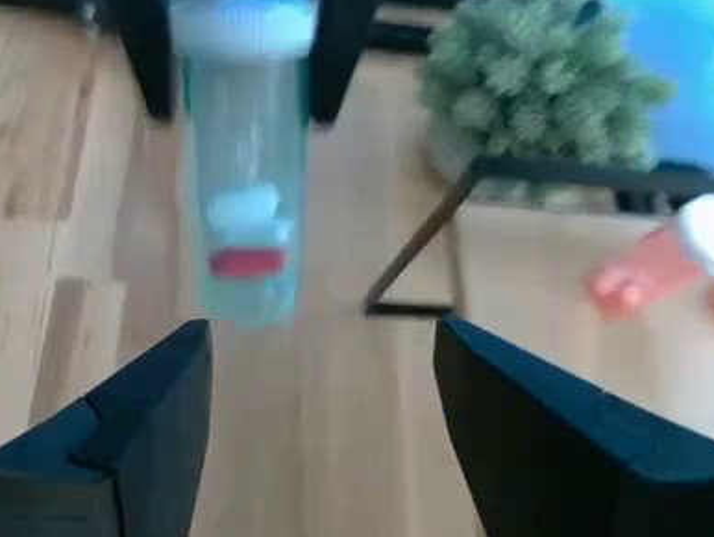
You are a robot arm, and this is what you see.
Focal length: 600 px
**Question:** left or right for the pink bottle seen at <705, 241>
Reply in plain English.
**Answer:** Aligning the TCP with the pink bottle seen at <705, 241> requires a shift to the right.

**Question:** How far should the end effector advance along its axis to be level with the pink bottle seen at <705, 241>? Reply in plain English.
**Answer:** The fingertips would draw level with the pink bottle seen at <705, 241> after a forward move of 9.8 cm.

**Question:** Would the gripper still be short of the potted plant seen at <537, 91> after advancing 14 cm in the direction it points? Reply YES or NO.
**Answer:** YES

